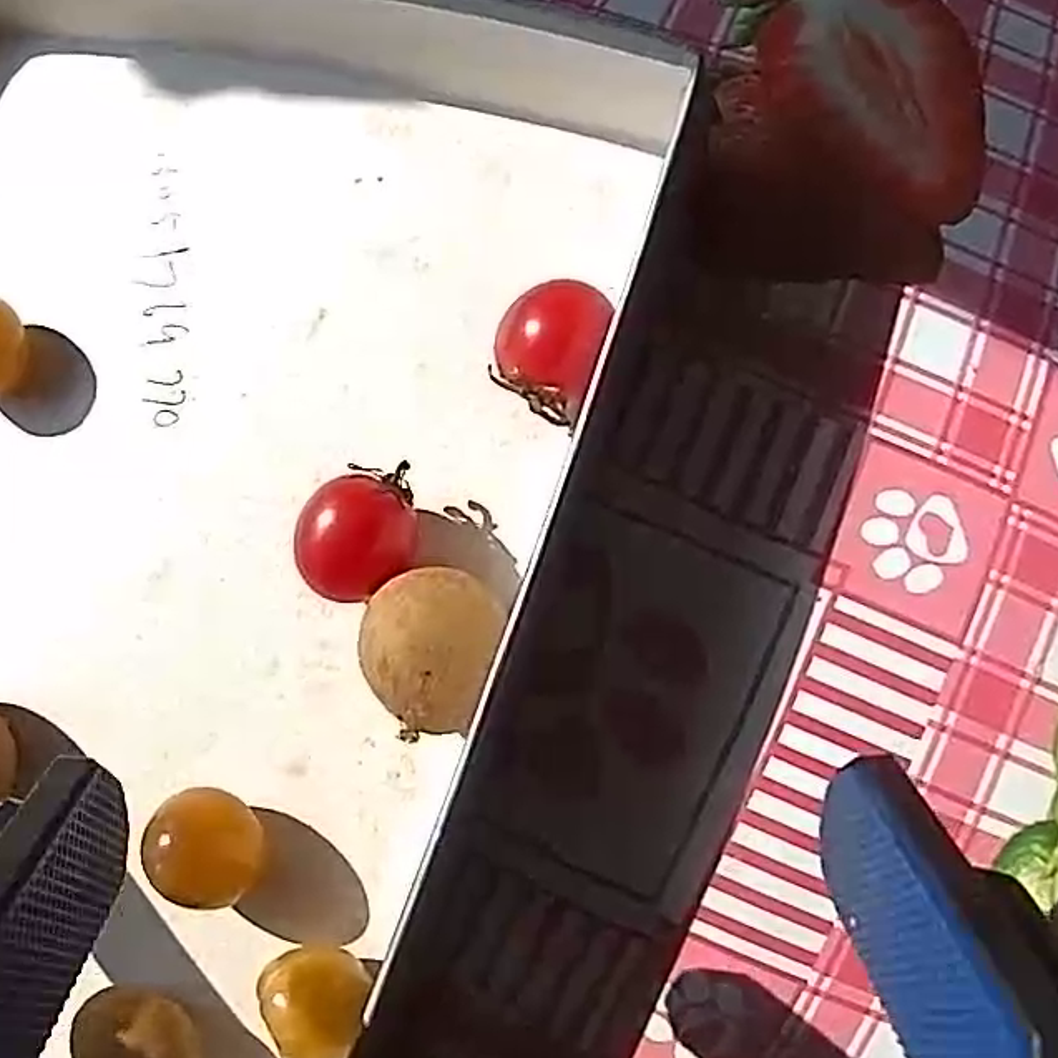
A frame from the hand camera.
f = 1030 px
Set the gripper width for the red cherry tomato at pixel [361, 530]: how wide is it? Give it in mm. 21
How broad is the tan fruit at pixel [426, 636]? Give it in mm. 22
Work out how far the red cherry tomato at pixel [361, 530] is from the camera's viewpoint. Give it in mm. 168
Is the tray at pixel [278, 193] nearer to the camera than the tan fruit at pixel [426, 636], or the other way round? tan fruit
